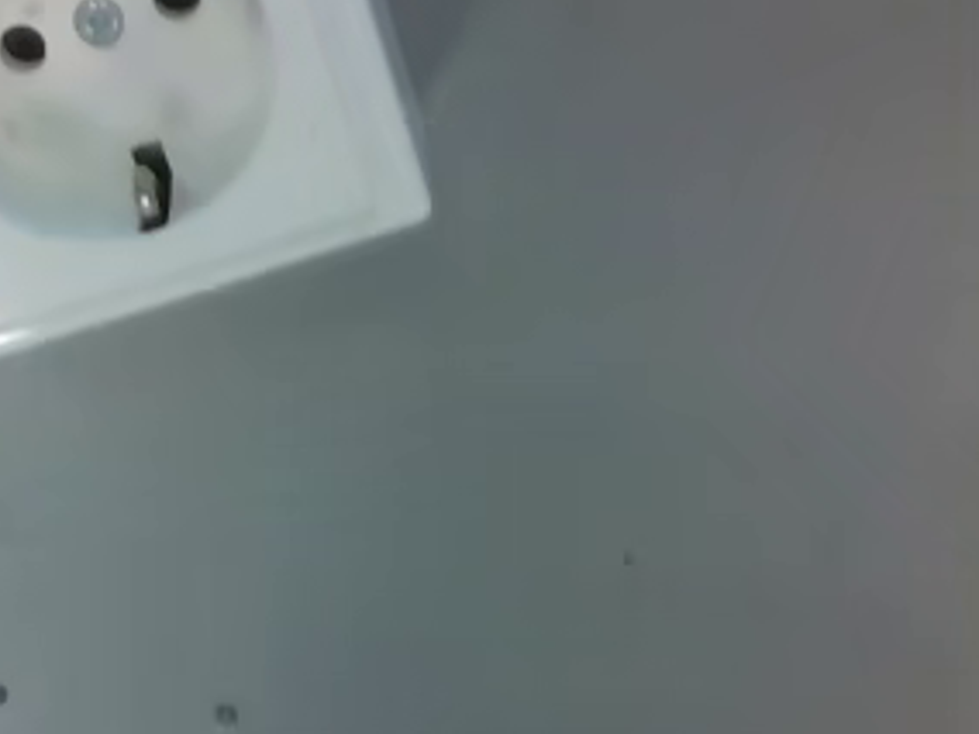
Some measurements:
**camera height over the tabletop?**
28 centimetres.

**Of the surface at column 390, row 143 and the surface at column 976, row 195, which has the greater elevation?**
The surface at column 390, row 143.

